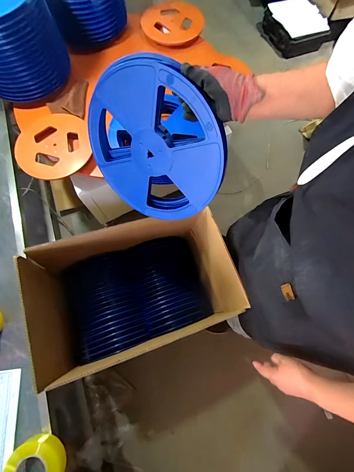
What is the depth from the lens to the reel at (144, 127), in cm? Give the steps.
Opposite edges: (158, 54), (158, 219)
Real size across the line of sight ≈ 35.4 cm
Apparent size = 219 - 54 = 165 px
Focal length ≈ 240 px
Depth = focal length × real size / apparent size = 240 × 35.4 / 165 = 51.5 cm
